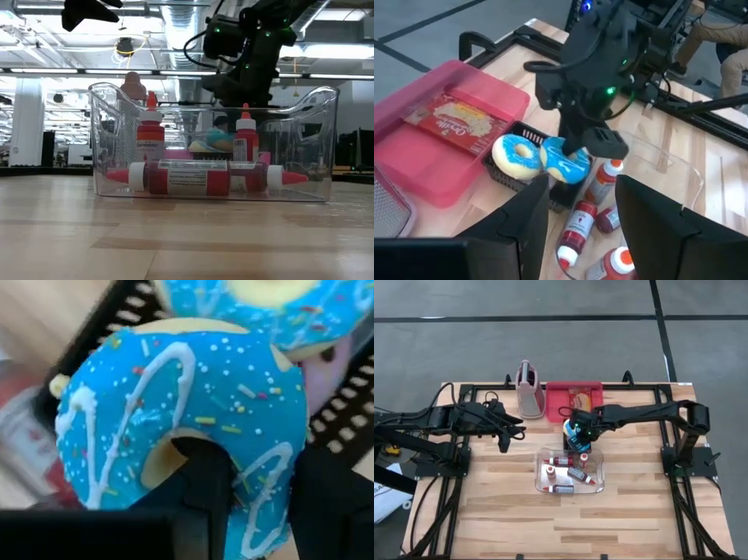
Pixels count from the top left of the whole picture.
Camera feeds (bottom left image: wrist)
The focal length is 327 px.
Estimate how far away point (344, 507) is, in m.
0.061
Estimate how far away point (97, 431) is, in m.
0.087
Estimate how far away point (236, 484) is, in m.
0.087
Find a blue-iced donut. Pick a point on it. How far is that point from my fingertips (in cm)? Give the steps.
Where the fingertips would meet: at (256, 444), depth ≈ 10.9 cm
Blue-iced donut: at (180, 423), depth ≈ 8.3 cm
Forward = object depth − fingertip depth = 8.3 − 10.9 = -2.6 cm
Right of the fingertips ≈ -2.2 cm
Down from the fingertips ≈ -0.9 cm
Distance = √(forward² + right² + down²) = √((-2.6)² + (-2.2)² + (-0.9)²) = 3.5 cm
